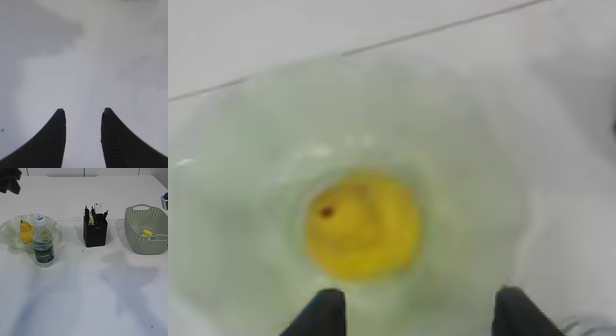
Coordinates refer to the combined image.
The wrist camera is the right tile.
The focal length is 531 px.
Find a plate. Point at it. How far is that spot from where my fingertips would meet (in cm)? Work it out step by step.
Where the fingertips would meet: pixel (420, 328), depth: about 12.0 cm
Plate: pixel (227, 162), depth: about 33.9 cm
Ahead = object depth - fingertip depth = 33.9 - 12.0 = 21.9 cm
Right of the fingertips: about -11.8 cm
Down from the fingertips: about -4.8 cm
Total distance = sqrt(ahead^2 + right^2 + down^2) = sqrt(21.9^2 + (-11.8)^2 + (-4.8)^2) = 25.3 cm
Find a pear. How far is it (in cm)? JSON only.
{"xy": [362, 227], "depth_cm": 29.1}
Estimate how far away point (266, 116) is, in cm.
35.6
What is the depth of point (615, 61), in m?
0.42
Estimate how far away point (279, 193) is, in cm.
36.9
